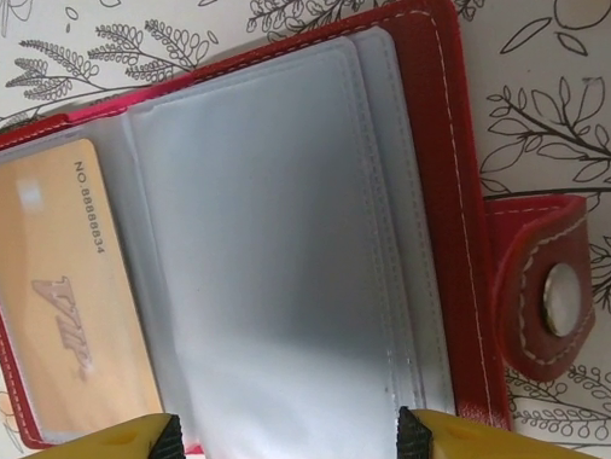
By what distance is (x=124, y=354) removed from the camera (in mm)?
133

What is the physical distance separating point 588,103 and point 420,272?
0.04 metres

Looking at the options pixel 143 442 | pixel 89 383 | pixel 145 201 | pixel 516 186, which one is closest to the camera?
pixel 143 442

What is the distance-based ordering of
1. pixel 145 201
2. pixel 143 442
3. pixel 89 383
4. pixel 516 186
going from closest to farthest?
pixel 143 442
pixel 516 186
pixel 145 201
pixel 89 383

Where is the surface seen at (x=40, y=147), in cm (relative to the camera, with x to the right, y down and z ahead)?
(-7.3, -2.2, 12.7)

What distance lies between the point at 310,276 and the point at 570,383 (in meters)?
0.06

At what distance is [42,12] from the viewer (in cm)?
12.9

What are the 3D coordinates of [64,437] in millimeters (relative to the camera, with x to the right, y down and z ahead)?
(-81, 70, 150)

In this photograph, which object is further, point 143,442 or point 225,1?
point 225,1

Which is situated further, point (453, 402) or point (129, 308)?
point (129, 308)

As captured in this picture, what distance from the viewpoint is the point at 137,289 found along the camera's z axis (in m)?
0.13

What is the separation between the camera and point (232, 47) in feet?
0.37

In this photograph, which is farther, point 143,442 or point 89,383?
point 89,383

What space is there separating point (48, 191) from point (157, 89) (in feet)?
0.14

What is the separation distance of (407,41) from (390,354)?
65 mm

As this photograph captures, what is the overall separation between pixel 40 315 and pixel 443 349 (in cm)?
11.9

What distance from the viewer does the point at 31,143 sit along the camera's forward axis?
0.13 metres

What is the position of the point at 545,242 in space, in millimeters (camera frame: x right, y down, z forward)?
(31, 2, 63)

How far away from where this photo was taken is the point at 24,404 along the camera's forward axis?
16.0 centimetres

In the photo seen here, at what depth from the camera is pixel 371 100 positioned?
9.6 cm

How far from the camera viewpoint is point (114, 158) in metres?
0.12

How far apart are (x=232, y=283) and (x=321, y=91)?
0.05 m

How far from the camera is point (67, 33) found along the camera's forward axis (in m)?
0.13
